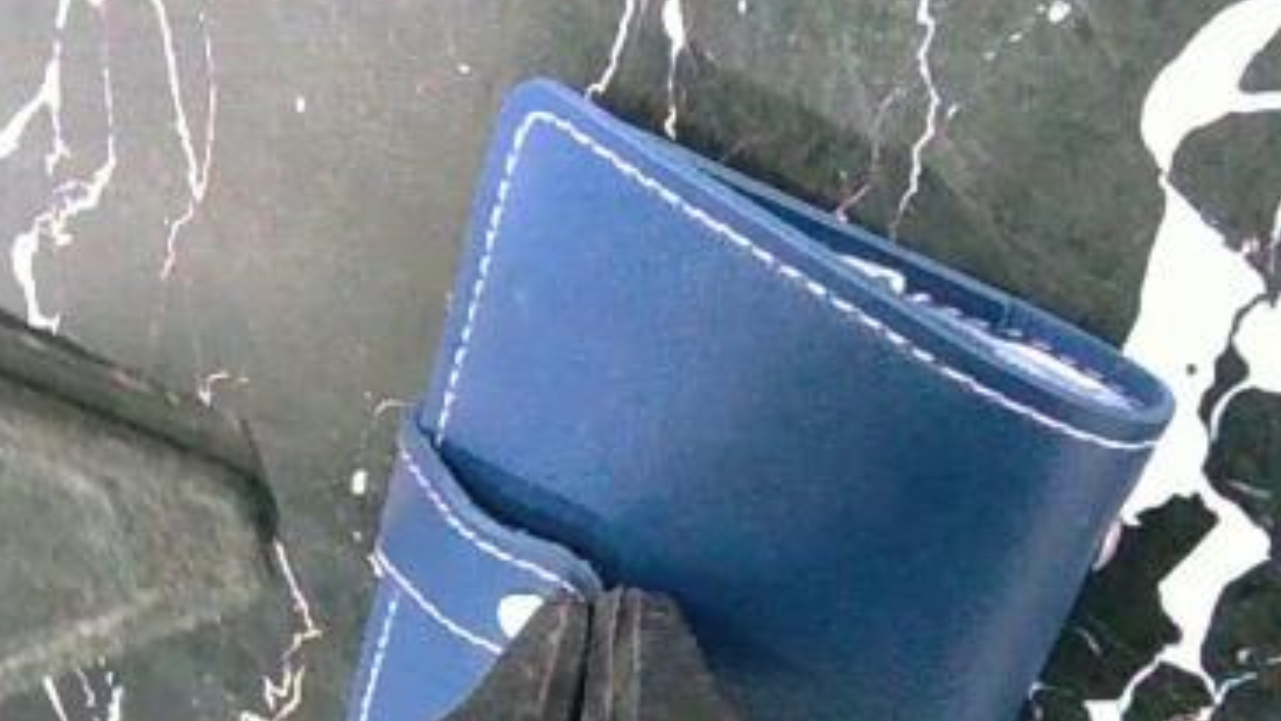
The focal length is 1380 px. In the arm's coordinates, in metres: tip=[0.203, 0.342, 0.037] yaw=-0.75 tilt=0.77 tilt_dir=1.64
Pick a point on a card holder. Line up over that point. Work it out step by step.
Card holder: at (712, 397)
Spot straight below the gripper: (703, 545)
Gap right in the image ≈ 0.012 m
Gap up in the image ≈ 0.026 m
Image right, in the arm's axes = (cos(yaw), sin(yaw)) = (cos(-0.75), sin(-0.75)) = (0.732, -0.682)
Image up, in the arm's axes = (-sin(yaw), cos(yaw)) = (0.682, 0.732)
Move = gap right × image right + gap up × image up = 0.012 × (0.732, -0.682) + 0.026 × (0.682, 0.732) = (0.027, 0.011) m
Goal = tip + move = (0.203, 0.342) + (0.027, 0.011) = (0.230, 0.353) m
Length of the move = √(0.027² + 0.011²) = 0.029 m
Lined up already (within 0.02 m)? 0.029 ≥ 0.02, so no
